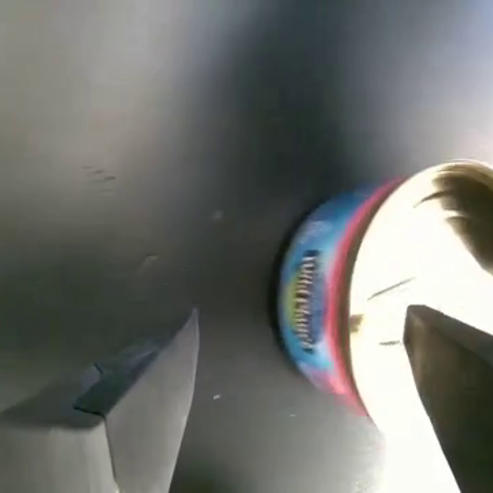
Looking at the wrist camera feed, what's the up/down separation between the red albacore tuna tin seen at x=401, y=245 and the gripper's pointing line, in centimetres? 1.0 cm up
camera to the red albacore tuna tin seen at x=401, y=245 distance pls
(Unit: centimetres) approx. 13.3 cm
